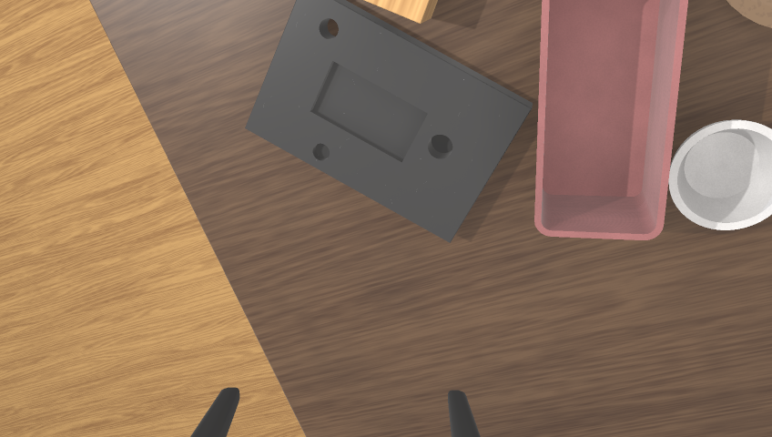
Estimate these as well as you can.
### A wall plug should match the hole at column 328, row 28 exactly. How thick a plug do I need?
1.2 cm

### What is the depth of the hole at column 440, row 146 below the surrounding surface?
1.4 cm

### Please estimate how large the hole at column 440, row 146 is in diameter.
1.5 cm

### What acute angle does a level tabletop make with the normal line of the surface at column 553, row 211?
0 deg

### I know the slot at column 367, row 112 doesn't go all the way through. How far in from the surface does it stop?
0.5 cm

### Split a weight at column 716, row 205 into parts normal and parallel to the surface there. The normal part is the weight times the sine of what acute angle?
24 deg

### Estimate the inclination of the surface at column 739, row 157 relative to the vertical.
90 deg

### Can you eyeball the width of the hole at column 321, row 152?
1.1 cm

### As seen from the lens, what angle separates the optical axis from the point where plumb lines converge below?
25 deg

